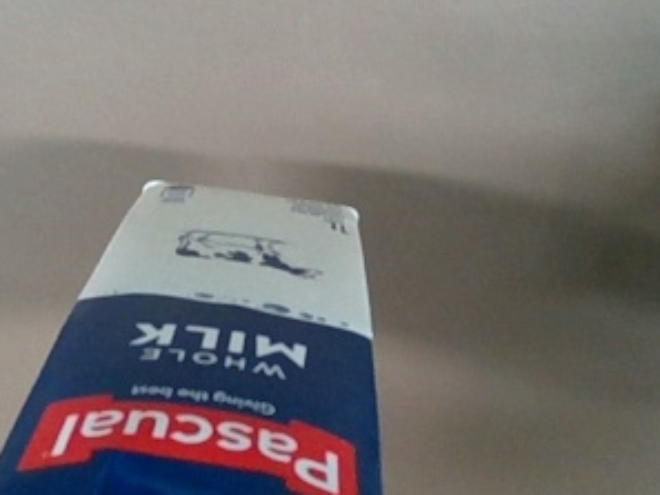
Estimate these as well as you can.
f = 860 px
[request] Is the camera more than 300 mm away from the spot at pixel [472, 345]?
[A] Yes
[B] No
[reply] A
[request] Tell me: the spot at pixel [270, 342] or the spot at pixel [267, 249], which is nearer the camera?
[A] the spot at pixel [267, 249]
[B] the spot at pixel [270, 342]
[reply] B
[request] Say which is nearer to the lens: the spot at pixel [161, 489] or the spot at pixel [318, 396].
[A] the spot at pixel [161, 489]
[B] the spot at pixel [318, 396]
[reply] A
